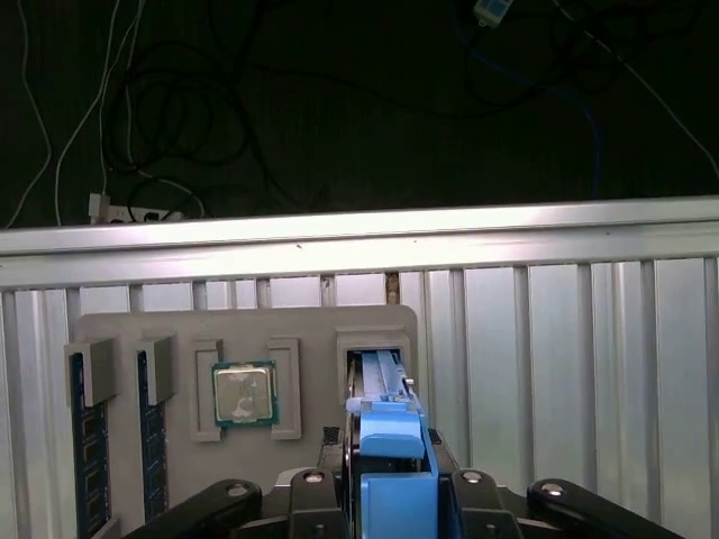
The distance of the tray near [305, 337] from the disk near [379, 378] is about 90mm.
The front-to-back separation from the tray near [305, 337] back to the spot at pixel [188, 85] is 823mm.
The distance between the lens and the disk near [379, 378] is 186mm.
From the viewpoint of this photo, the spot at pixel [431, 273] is 275mm away.
